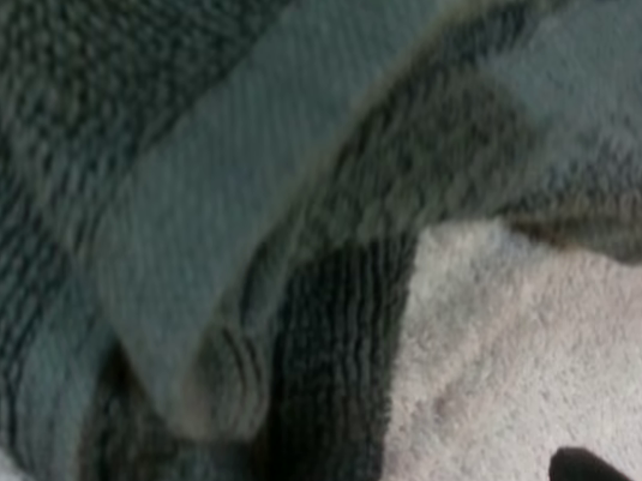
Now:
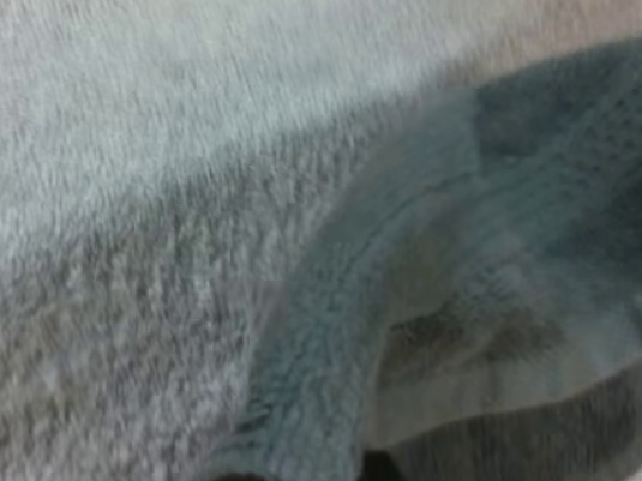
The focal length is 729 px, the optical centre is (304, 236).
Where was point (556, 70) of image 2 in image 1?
out of view
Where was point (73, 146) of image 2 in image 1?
out of view
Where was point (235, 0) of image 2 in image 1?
out of view
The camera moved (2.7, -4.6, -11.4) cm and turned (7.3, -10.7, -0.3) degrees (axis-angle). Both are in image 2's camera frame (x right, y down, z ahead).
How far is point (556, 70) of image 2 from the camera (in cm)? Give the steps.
Match in image 1: out of view, so can't triangulate
Depth by eye ≈ 16.5 cm
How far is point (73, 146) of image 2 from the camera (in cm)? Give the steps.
Match in image 1: out of view, so can't triangulate
Depth by eye ≈ 20.2 cm
